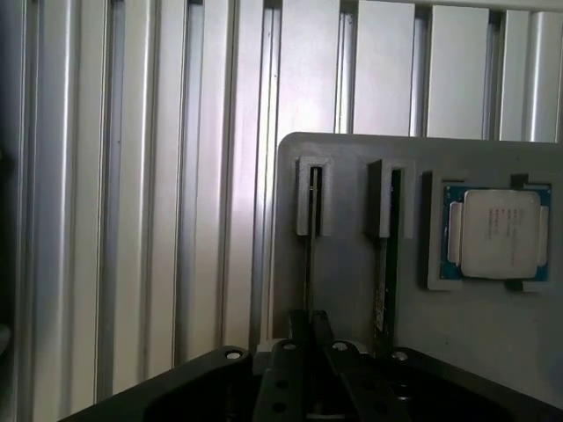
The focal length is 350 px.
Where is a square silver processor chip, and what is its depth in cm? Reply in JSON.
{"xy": [501, 219], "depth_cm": 16.2}
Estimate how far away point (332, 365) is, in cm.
9.7
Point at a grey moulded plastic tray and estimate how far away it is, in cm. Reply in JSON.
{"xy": [495, 329], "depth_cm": 17.7}
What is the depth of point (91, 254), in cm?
17.6
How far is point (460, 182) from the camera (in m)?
0.166
